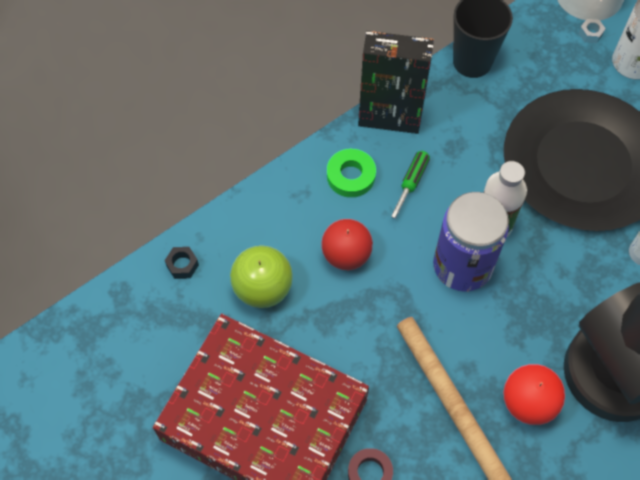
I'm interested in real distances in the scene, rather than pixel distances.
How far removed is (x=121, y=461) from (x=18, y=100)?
61.08 inches

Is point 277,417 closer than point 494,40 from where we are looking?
Yes

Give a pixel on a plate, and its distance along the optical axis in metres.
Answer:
(579,158), 1.369 metres

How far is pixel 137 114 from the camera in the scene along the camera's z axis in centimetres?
246.7

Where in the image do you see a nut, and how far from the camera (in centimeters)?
[592, 26], 147.0 centimeters

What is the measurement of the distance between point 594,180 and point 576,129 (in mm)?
87

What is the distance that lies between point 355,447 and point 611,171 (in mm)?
542

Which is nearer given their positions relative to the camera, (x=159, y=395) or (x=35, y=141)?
(x=159, y=395)

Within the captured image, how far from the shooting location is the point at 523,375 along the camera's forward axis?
116.3 centimetres

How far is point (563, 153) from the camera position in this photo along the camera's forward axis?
1372 mm

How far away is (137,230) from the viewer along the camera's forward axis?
2318 millimetres

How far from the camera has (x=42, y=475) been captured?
3.842 ft

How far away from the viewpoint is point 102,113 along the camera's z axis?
2.468 meters

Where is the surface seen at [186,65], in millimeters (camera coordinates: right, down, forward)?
(-355, -464, 2536)

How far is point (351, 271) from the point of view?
4.244 ft

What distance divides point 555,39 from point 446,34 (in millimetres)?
1142

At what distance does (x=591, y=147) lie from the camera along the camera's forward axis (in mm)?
1377

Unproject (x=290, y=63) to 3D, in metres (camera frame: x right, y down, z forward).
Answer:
(-0.079, -0.470, 2.540)
